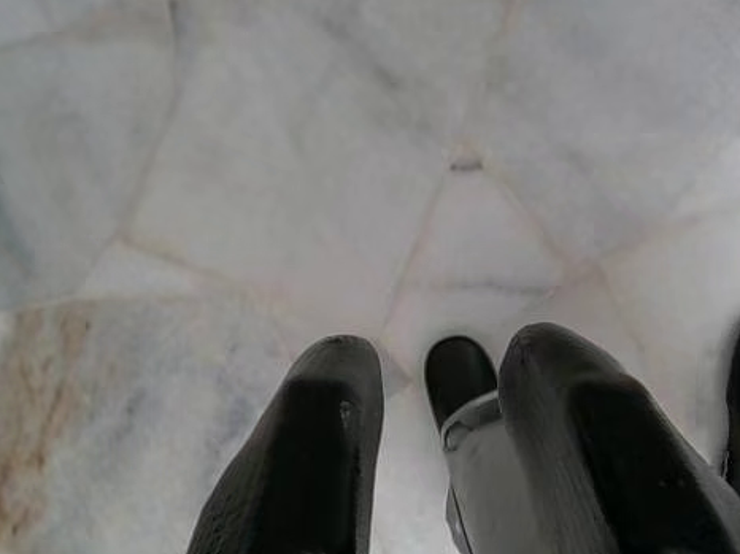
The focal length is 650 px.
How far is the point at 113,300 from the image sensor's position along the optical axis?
72.4 centimetres

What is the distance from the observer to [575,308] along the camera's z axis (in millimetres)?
635

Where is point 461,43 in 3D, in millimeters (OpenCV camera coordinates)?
(95, -240, 679)

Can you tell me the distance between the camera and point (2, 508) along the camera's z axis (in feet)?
2.38

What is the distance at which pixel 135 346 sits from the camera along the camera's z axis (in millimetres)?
714

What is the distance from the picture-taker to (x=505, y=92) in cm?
66.5

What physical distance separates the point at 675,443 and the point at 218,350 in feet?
2.14

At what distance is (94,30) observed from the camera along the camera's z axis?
0.77 m

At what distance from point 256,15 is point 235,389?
1.335 ft

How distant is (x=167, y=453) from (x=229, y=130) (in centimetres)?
35.4

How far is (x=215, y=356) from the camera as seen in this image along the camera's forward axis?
2.283 feet

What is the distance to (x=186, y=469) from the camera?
690mm

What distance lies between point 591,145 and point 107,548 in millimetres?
664

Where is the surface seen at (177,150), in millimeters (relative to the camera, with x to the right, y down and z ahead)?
(-211, -138, 728)

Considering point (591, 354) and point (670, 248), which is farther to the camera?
point (670, 248)

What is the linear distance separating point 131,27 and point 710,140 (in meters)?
0.63

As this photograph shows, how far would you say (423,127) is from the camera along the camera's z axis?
2.224ft

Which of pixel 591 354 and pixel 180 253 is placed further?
pixel 180 253

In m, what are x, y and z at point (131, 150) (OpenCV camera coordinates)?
(-0.264, -0.140, 0.738)

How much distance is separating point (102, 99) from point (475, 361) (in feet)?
1.67
